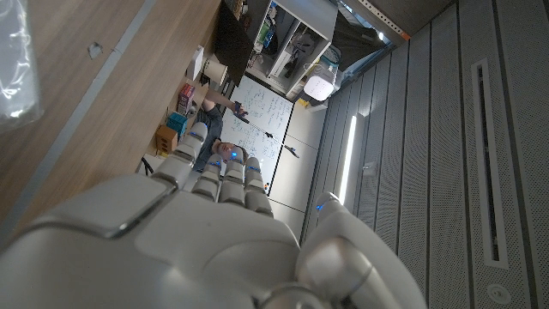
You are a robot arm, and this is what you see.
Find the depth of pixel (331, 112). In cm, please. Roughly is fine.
282 centimeters.
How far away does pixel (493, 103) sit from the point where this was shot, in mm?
1149 millimeters.
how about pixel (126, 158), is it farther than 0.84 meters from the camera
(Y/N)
N.
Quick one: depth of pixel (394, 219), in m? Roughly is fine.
1.47 meters.
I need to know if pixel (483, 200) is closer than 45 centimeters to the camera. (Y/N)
N.
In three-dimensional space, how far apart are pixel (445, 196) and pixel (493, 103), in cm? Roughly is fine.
59 centimeters.
